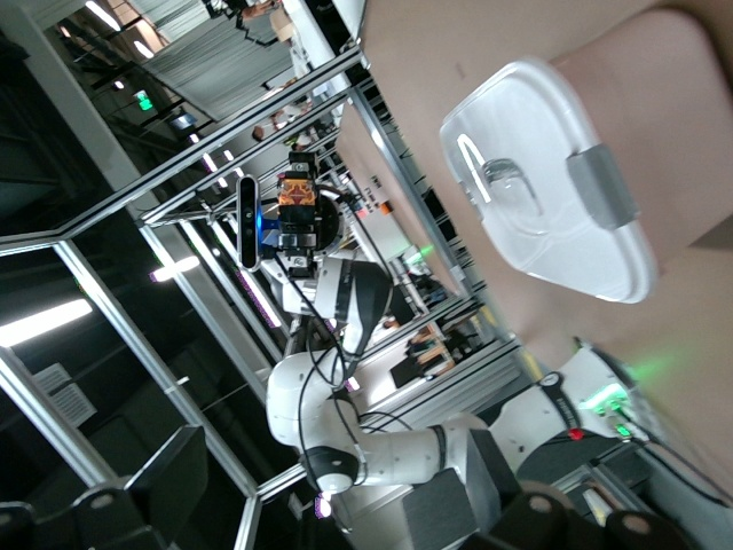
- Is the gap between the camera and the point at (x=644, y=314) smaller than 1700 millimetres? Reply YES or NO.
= YES.
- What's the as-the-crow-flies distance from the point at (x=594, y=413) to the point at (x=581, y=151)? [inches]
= 29.9
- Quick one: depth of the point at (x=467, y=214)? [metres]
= 1.329
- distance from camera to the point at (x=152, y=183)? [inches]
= 57.8
